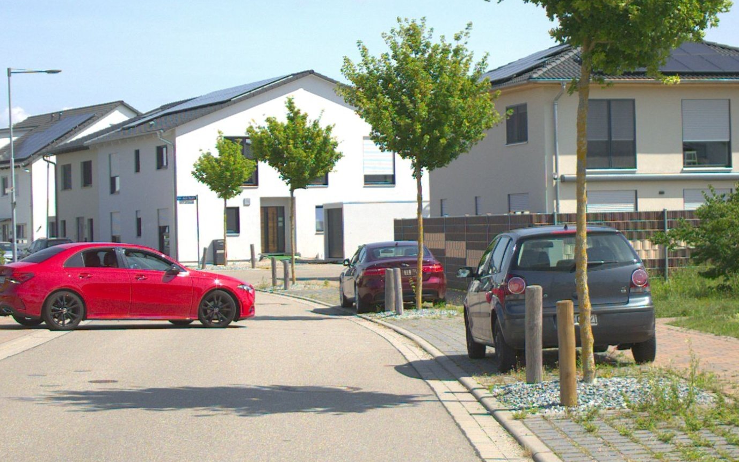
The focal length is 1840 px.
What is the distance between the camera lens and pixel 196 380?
728 inches

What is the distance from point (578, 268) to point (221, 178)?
55385mm

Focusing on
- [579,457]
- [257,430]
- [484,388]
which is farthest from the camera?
[484,388]

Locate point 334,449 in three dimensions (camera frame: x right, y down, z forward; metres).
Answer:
(-0.24, 1.50, 12.68)

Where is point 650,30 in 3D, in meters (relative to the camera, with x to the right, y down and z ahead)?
(2.30, -1.62, 15.12)

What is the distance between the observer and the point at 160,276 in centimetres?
3006

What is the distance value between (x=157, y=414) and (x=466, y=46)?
68.7 feet

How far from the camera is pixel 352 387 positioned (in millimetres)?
17654

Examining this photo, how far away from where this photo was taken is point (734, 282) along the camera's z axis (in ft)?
113

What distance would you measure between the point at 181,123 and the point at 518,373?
61738 millimetres

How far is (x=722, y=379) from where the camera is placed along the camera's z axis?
52.1 feet

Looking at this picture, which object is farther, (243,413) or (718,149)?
(718,149)

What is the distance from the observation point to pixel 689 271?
3862cm

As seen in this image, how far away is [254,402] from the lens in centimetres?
1608

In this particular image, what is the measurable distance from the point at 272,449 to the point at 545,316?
476 centimetres

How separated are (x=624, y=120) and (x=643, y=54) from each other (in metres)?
40.7

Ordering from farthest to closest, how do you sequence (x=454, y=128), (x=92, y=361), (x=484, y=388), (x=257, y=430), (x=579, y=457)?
(x=454, y=128), (x=92, y=361), (x=484, y=388), (x=257, y=430), (x=579, y=457)

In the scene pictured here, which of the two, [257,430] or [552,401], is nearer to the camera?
[257,430]

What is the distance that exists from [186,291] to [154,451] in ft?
58.5

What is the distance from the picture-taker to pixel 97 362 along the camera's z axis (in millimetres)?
21053

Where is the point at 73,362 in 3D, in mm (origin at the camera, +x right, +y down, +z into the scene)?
(-3401, 1500, 21043)

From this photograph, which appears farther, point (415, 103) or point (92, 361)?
point (415, 103)

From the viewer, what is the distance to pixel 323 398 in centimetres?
1647
